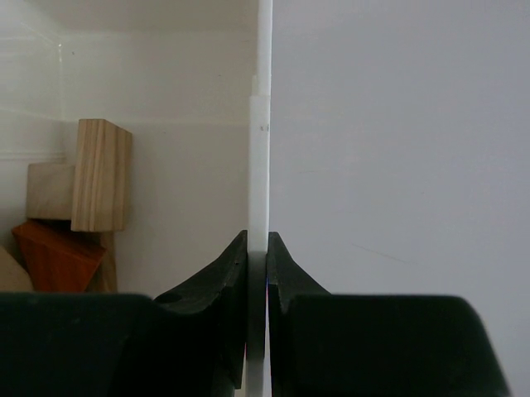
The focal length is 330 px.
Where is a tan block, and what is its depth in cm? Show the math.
Position in the image: (50, 179)
Edge pixels: (27, 190), (72, 192)
Span in pixels = √((72 - 27)² + (192 - 190)²) = 45 px
Physical span ≈ 2.9 cm
Distance = focal length · physical span / span in pixels = 330 · 2.9 / 45 = 21.3 cm
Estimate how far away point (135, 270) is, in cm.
22.6
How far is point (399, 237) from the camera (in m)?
0.567
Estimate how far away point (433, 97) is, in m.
0.533
